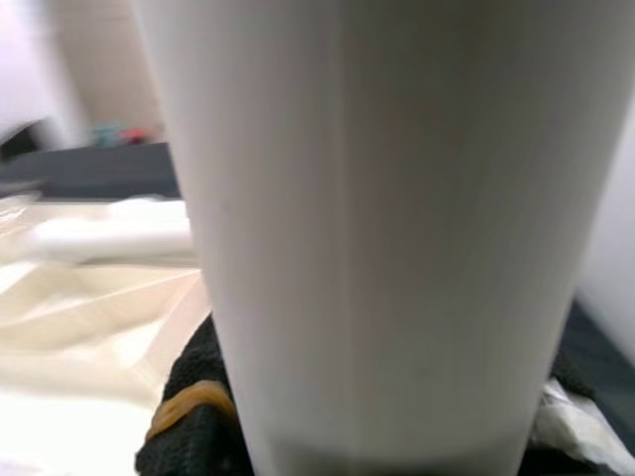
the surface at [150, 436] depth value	0.065 m.
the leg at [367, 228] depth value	0.046 m.
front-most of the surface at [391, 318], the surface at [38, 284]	The surface at [391, 318].
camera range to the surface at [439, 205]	0.045 m.
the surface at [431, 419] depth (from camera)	0.060 m.
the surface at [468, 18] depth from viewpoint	0.038 m.
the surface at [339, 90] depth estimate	0.041 m.
